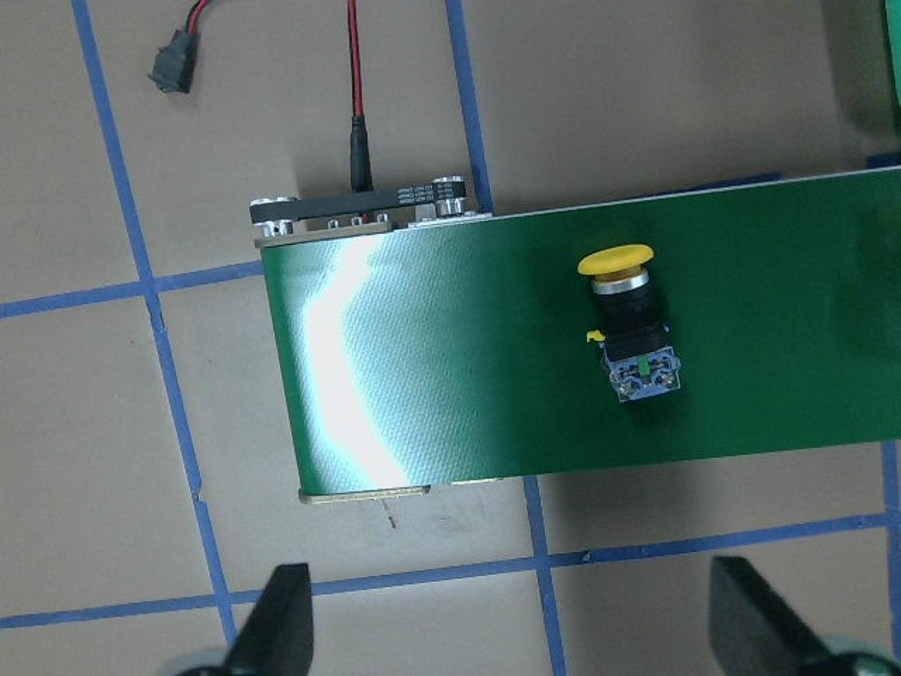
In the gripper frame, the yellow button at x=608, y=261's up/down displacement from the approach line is 8 centimetres up.
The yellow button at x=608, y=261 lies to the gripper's right.
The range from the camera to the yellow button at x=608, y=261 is 35 centimetres.
